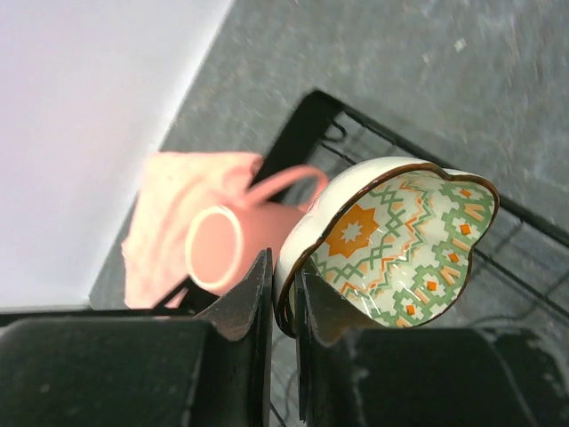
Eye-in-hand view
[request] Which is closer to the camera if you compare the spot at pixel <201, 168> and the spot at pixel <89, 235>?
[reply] That would be the spot at pixel <201, 168>.
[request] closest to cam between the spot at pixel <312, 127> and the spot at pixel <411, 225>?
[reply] That's the spot at pixel <411, 225>.
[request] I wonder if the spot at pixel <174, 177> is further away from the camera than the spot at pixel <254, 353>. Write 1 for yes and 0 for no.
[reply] 1
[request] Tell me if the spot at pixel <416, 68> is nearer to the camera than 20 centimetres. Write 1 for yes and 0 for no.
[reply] 0
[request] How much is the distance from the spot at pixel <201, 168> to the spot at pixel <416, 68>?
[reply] Roughly 26.8 centimetres.
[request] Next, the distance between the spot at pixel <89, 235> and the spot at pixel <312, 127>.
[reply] Approximately 48.3 centimetres.
